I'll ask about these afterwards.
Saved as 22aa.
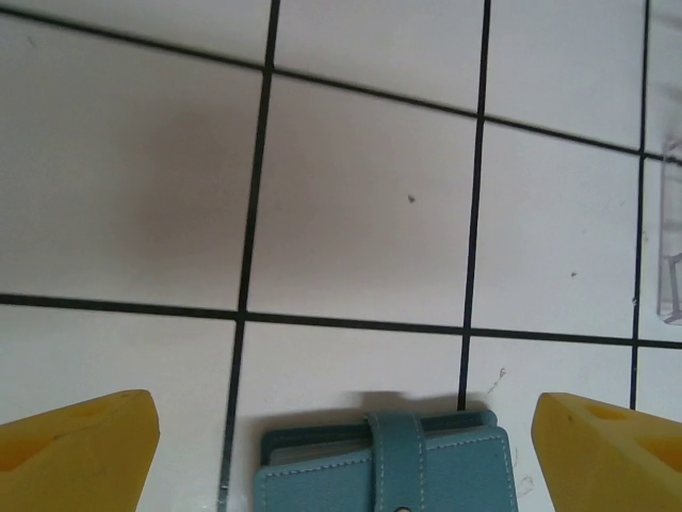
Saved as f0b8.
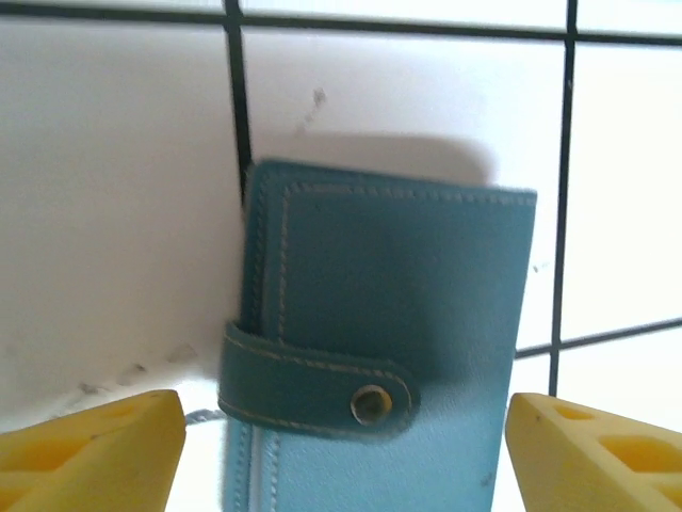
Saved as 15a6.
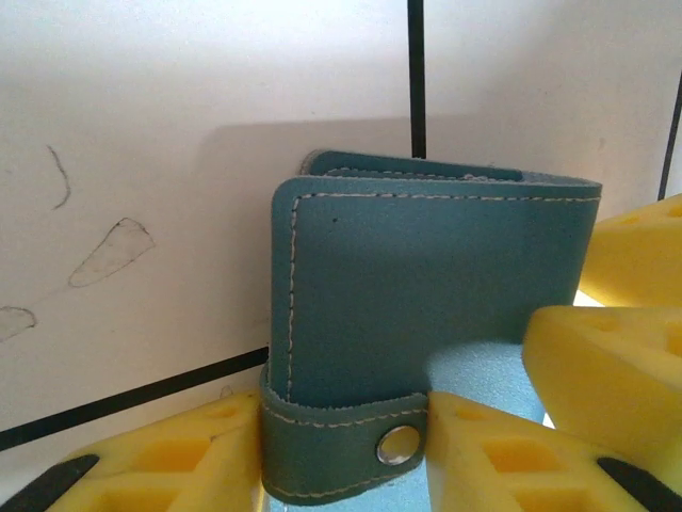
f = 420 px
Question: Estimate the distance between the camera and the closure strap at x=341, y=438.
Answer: ~7.8 centimeters

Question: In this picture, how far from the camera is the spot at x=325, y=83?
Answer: ~8.1 centimeters

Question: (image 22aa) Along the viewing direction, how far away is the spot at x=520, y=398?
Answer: ~19.6 centimeters

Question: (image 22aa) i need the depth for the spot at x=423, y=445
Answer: ~16.2 centimeters

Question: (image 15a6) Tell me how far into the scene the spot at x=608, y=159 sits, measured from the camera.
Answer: ~12.4 centimeters

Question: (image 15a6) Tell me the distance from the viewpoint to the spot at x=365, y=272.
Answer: ~7.6 centimeters

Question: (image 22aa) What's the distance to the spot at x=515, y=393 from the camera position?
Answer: ~19.5 centimeters

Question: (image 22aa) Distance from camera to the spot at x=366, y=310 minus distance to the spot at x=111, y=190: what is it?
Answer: ~2.4 centimeters

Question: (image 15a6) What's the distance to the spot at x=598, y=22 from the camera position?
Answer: ~10.7 centimeters

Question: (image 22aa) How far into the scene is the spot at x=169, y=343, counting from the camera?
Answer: ~15.6 centimeters

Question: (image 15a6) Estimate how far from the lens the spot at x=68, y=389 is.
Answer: ~7.7 centimeters

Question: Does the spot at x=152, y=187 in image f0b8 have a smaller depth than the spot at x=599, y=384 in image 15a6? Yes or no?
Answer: no

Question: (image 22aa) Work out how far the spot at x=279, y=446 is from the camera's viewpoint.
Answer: ~16.1 centimeters

